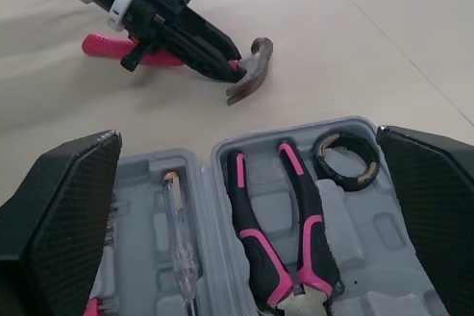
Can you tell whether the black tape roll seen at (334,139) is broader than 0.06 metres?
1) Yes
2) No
2
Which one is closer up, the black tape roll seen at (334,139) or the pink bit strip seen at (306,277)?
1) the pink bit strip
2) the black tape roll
1
